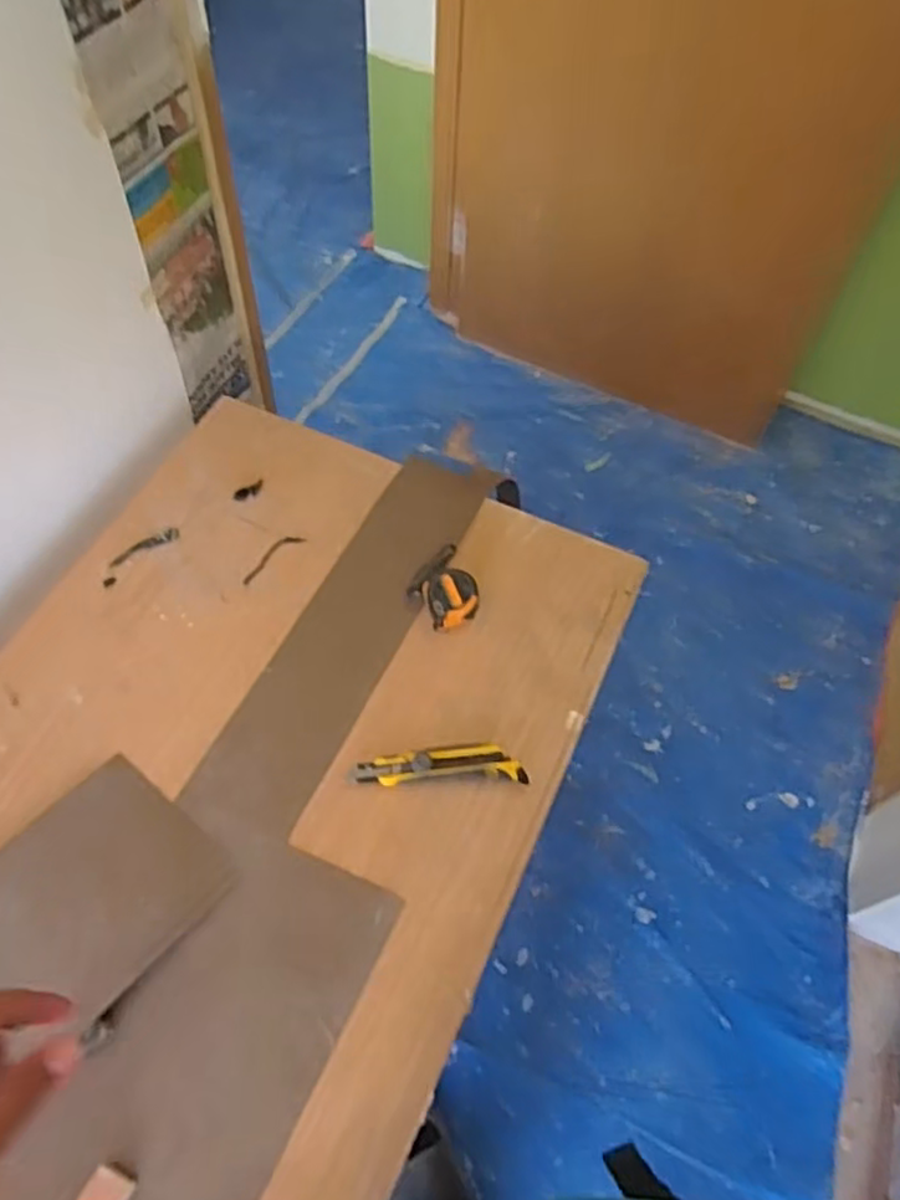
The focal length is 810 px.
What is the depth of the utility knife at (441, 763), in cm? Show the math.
Opposite edges: (353, 770), (523, 766)
Physical span across the line of sight ≈ 17.2 cm
Apparent span = √((523 − 353)² + (770 − 766)²) = 170 px
Depth = focal length × physical span ÷ apparent span = 810 × 17.2 ÷ 170 = 82.0 cm
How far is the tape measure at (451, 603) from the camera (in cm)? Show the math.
Opposite edges: (450, 567), (450, 631)
Physical span across the line of sight ≈ 7.1 cm
Apparent span = 631 − 567 = 64 px
Depth = focal length × physical span ÷ apparent span = 810 × 7.1 ÷ 64 = 89.9 cm
